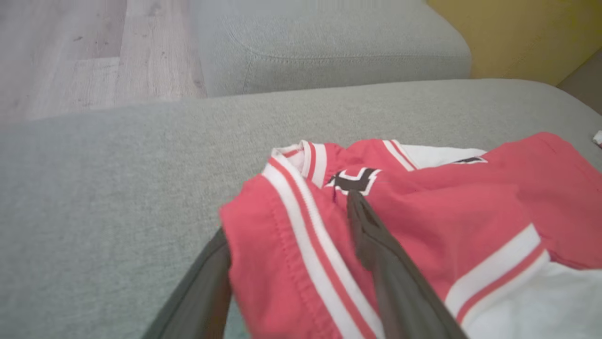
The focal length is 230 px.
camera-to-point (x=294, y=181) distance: 4 inches
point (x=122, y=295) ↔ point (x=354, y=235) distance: 4 inches
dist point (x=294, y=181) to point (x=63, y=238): 5 inches
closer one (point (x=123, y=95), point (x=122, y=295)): Point (x=122, y=295)
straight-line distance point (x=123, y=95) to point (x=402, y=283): 35 inches
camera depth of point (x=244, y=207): 4 inches
